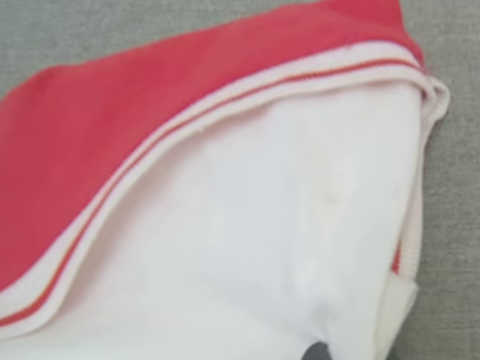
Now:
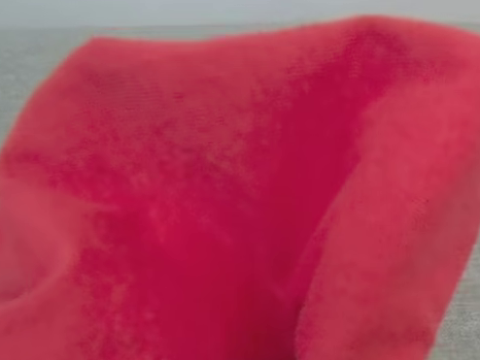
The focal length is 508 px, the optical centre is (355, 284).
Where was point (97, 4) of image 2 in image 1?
out of view
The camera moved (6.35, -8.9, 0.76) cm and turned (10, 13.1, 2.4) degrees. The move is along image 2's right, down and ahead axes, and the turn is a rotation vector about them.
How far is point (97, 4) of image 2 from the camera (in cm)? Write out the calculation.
Same point in image 1: out of view, so can't triangulate
Estimated depth ≈ 40.0 cm
